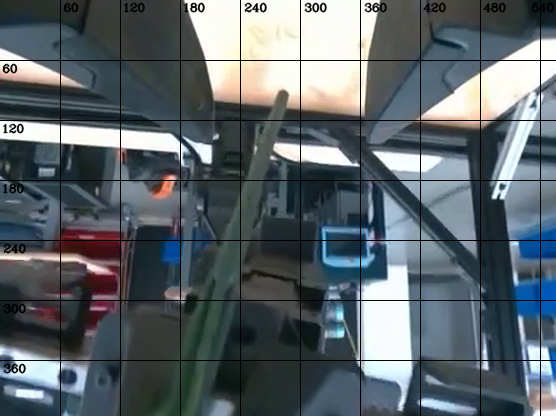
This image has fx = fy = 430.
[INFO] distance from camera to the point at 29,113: 22.6 in
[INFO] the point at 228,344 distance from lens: 5.4 in
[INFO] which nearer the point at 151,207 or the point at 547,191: The point at 547,191
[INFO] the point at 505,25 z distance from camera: 1.4 in
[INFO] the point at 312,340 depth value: 5.9 in
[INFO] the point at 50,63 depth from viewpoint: 2.7 in
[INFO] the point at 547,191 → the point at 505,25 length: 152.4 in
